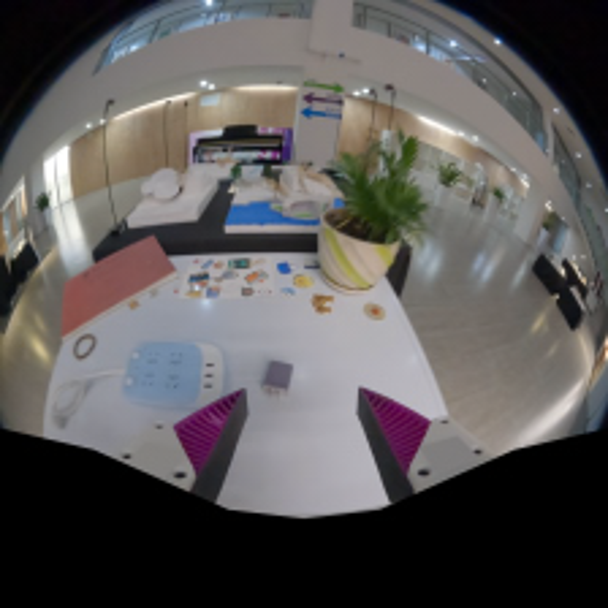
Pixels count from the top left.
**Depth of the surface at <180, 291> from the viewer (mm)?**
492 mm

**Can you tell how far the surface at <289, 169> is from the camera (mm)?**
1196 mm

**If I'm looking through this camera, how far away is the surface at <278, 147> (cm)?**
302.5 cm

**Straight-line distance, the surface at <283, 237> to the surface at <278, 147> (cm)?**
314.9 cm

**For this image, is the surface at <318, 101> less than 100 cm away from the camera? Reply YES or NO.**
NO

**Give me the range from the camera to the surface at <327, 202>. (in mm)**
761 mm

